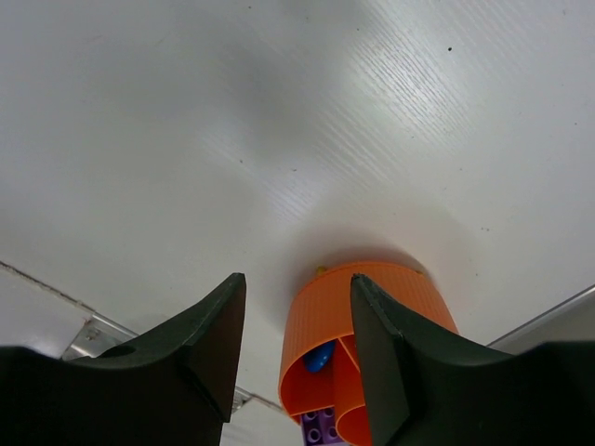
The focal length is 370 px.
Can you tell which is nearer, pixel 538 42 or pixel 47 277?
pixel 538 42

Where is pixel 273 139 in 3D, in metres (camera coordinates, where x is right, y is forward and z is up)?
(-0.022, 0.269, 0.064)

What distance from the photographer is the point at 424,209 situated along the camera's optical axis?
0.970 feet

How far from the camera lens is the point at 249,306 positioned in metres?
0.361

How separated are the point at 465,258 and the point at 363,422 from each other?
6.34 inches

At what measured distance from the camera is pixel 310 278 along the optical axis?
0.340 m

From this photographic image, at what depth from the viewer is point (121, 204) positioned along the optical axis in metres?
0.303

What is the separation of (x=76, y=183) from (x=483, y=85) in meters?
0.314

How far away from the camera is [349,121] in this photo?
0.260 metres

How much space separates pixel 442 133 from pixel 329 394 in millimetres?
219

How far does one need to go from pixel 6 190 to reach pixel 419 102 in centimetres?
33.5

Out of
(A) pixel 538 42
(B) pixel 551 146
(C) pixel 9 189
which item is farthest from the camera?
(C) pixel 9 189

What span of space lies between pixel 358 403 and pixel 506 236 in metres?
0.185

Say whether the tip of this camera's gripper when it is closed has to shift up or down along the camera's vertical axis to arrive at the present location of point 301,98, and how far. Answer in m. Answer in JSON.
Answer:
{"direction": "up", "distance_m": 0.110}

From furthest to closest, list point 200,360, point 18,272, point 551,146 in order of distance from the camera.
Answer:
point 18,272 → point 551,146 → point 200,360

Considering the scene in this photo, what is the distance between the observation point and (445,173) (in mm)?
278

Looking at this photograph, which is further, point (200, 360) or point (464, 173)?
point (464, 173)

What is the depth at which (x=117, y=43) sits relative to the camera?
23.7 centimetres

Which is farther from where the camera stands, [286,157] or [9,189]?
[9,189]

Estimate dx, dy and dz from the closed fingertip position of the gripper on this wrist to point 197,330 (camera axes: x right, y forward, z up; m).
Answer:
(-0.023, -0.062, -0.003)

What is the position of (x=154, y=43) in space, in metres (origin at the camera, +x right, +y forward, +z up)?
(-0.097, 0.236, 0.120)

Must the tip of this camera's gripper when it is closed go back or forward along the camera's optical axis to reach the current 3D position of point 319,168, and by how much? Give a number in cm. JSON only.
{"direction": "forward", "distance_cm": 13.1}

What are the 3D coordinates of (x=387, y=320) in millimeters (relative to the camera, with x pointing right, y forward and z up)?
(21, 93, -24)

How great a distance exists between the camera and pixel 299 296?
317 mm

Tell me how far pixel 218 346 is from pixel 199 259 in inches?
9.61

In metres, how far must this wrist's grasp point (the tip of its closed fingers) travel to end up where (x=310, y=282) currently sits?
0.168

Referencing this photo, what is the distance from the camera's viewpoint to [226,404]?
0.108 meters
